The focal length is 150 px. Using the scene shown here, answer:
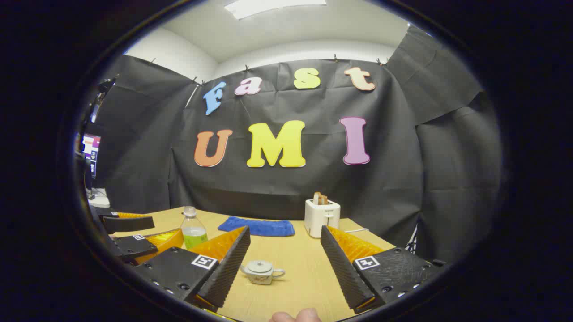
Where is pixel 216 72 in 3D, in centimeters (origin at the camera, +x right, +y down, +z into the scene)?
(-93.8, -138.2, 130.8)

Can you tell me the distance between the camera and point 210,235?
1.519ft

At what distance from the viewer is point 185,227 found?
0.212 metres

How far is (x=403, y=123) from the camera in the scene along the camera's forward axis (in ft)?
2.132

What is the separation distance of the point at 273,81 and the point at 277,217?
45.18 inches

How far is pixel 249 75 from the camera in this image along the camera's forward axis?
1052 millimetres

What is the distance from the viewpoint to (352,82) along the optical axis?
0.822 meters

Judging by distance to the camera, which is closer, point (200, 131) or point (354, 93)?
point (354, 93)

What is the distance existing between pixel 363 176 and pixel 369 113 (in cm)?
44.8

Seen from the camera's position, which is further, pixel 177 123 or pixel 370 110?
pixel 177 123

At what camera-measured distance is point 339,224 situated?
2.225 feet

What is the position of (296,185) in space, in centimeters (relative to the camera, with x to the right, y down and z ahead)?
(4.6, 13.3, 78.9)

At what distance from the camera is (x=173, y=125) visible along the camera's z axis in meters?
0.939

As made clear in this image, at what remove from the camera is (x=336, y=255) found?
0.087 meters

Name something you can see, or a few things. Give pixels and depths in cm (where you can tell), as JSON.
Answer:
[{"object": "small pale teapot", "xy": [261, 272]}, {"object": "bottle", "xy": [193, 229], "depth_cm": 21.9}]

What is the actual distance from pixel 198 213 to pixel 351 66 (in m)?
1.731

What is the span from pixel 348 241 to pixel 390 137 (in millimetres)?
855

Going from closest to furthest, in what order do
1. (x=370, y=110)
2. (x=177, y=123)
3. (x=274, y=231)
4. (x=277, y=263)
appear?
(x=277, y=263)
(x=274, y=231)
(x=370, y=110)
(x=177, y=123)
